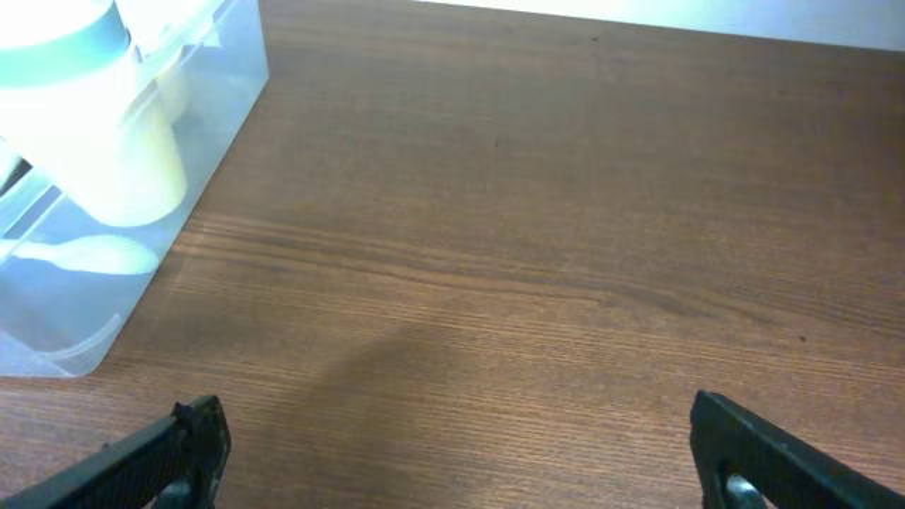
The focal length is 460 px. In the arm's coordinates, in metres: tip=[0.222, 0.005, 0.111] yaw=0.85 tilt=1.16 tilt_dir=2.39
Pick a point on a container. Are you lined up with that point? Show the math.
Container: at (123, 154)
Spot straight below the gripper: below the image
Gap right in the image ≈ -0.157 m
Gap up in the image ≈ 0.146 m
Image right, in the arm's axes = (cos(yaw), sin(yaw)) = (cos(0.85), sin(0.85)) = (0.660, 0.751)
Image up, in the arm's axes = (-sin(yaw), cos(yaw)) = (-0.751, 0.660)
Move = gap right · image right + gap up · image up = -0.157 · (0.660, 0.751) + 0.146 · (-0.751, 0.660) = (-0.213, -0.022) m
Target = tip + move = (0.222, 0.005) + (-0.213, -0.022) = (0.009, -0.017) m
Distance to move = √((-0.213)² + (-0.022)²) = 0.214 m
Lined up (within 0.02 m)? 0.214 ≥ 0.02, so no
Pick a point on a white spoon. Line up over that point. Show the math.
White spoon: at (115, 255)
Spot straight below the gripper: below the image
Gap right in the image ≈ -0.163 m
Gap up in the image ≈ 0.113 m
Image right, in the arm's axes = (cos(yaw), sin(yaw)) = (cos(0.85), sin(0.85)) = (0.660, 0.751)
Image up, in the arm's axes = (-sin(yaw), cos(yaw)) = (-0.751, 0.660)
Move = gap right · image right + gap up · image up = -0.163 · (0.660, 0.751) + 0.113 · (-0.751, 0.660) = (-0.192, -0.048) m
Target = tip + move = (0.222, 0.005) + (-0.192, -0.048) = (0.030, -0.043) m
Distance to move = √((-0.192)² + (-0.048)²) = 0.198 m
Already lined up (within 0.02 m)? 0.198 ≥ 0.02, so no
